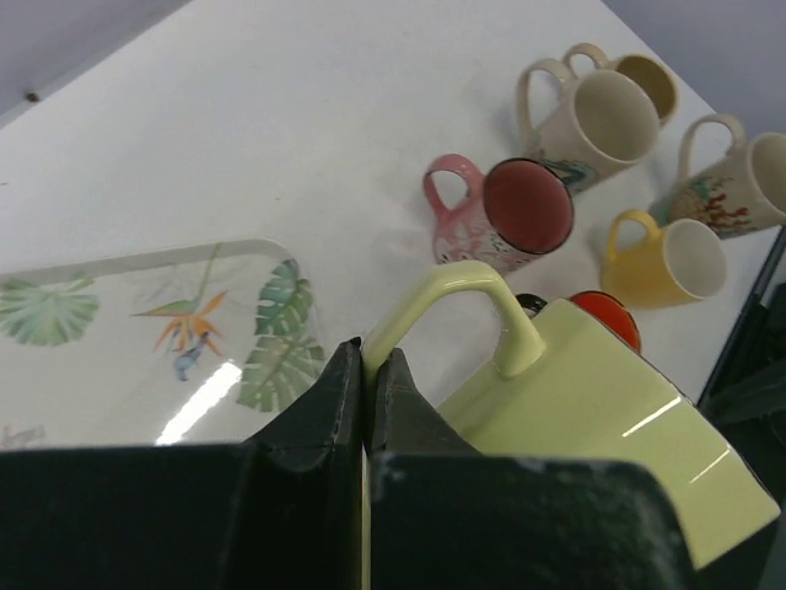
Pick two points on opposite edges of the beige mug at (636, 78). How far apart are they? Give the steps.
Physical size ≈ 12.5 cm
Opposite edges: (578, 44), (677, 103)
Size in pixels = √((677 - 578)² + (103 - 44)²) = 115 px
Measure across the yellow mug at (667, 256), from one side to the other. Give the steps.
Physical size ≈ 8.3 cm
Opposite edges: (658, 306), (673, 223)
Size in pixels = √((673 - 658)² + (306 - 223)²) = 84 px
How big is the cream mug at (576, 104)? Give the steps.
Physical size ≈ 11.6 cm
Opposite edges: (554, 59), (611, 175)
Size in pixels = √((611 - 554)² + (175 - 59)²) = 129 px
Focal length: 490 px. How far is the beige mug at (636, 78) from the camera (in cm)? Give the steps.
Depth = focal length × physical size / size in pixels = 490 × 12.5 / 115 = 53.3 cm
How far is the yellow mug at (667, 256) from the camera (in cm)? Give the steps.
Depth = focal length × physical size / size in pixels = 490 × 8.3 / 84 = 48.4 cm
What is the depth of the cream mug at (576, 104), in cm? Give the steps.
Depth = focal length × physical size / size in pixels = 490 × 11.6 / 129 = 44.1 cm
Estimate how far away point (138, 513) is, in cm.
3.1
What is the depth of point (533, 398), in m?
0.13
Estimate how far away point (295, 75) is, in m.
0.49
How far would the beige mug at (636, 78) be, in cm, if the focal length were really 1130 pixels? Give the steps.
Depth = focal length × physical size / size in pixels = 1130 × 12.5 / 115 = 122.8 cm
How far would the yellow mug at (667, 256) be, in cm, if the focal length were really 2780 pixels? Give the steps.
Depth = focal length × physical size / size in pixels = 2780 × 8.3 / 84 = 274.7 cm
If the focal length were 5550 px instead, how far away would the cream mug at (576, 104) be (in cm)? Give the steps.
Depth = focal length × physical size / size in pixels = 5550 × 11.6 / 129 = 499.1 cm
